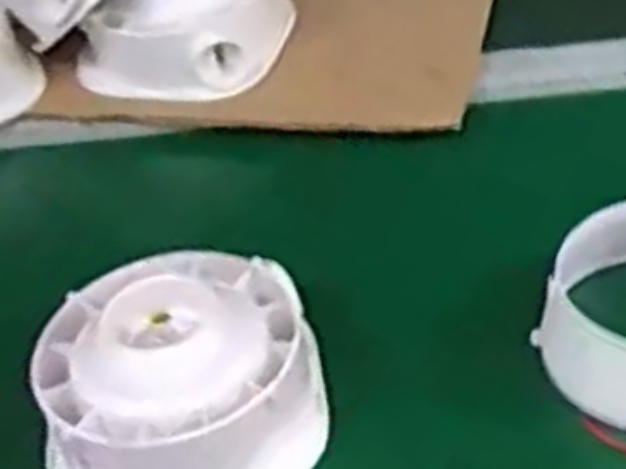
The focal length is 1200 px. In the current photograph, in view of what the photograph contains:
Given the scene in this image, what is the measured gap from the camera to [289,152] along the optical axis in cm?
83.2

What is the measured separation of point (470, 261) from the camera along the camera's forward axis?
75.4 cm

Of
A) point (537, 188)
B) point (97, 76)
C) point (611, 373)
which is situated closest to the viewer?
point (611, 373)

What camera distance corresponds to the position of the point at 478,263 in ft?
2.465

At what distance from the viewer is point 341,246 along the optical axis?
79.0 centimetres

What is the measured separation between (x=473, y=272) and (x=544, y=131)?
10.0 cm

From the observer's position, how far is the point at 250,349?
1.938 feet

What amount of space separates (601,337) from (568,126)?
7.79 inches

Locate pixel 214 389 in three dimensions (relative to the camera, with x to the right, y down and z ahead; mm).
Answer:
(-46, 73, 577)

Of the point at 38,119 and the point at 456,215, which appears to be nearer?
the point at 456,215

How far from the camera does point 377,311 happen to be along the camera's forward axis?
2.512 feet

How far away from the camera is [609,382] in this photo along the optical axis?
573 mm

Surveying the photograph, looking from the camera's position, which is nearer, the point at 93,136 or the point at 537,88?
the point at 537,88

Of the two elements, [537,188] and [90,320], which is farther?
[537,188]

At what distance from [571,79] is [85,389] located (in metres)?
0.381

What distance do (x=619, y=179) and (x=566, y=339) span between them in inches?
7.76

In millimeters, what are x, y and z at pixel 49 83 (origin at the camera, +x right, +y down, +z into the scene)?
(-177, -103, 851)

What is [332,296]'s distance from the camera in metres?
0.774

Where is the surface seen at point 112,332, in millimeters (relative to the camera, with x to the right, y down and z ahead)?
(-95, 47, 592)

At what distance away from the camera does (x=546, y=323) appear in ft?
2.008

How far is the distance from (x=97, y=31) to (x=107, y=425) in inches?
13.30

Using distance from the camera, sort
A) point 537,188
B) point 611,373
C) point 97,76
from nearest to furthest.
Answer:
point 611,373 < point 537,188 < point 97,76

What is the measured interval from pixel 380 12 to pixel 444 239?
7.46 inches
